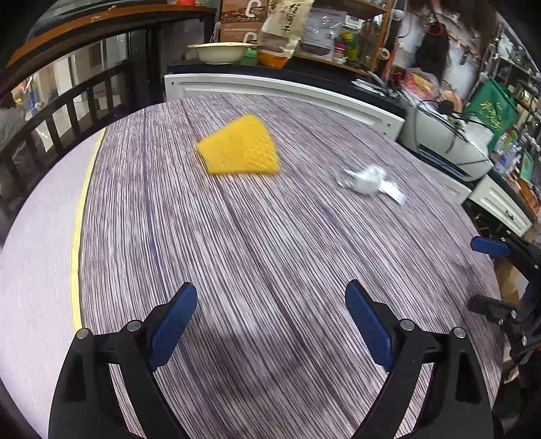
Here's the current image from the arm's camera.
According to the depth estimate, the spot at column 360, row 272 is 16.4 centimeters from the camera.
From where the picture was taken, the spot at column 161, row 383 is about 9.4 centimeters away.
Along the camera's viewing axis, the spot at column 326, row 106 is 50.8 centimeters out.
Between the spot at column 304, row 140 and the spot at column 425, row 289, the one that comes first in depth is the spot at column 425, row 289.
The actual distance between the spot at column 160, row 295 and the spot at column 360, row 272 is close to 16.1 centimeters.
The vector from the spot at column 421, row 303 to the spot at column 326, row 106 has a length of 55.1 centimeters.
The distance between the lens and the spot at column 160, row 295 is 13.1 centimeters.
